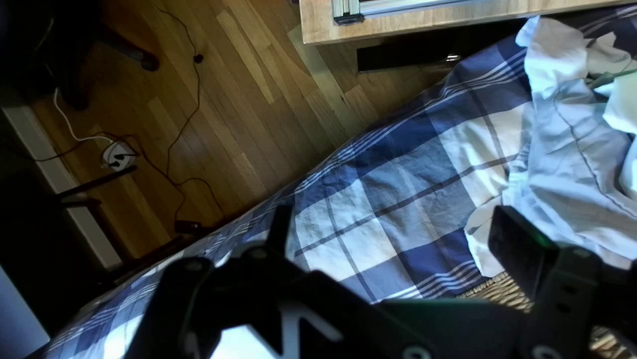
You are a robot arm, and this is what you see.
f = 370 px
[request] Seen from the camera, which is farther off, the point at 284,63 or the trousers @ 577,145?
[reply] the point at 284,63
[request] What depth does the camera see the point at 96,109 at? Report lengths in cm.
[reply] 159.5 cm
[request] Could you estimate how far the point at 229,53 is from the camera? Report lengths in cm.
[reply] 140.2 cm
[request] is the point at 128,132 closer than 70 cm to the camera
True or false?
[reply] false
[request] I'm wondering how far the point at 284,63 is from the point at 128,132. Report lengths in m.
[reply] 0.768 m
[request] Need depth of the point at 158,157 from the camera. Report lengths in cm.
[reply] 156.5 cm
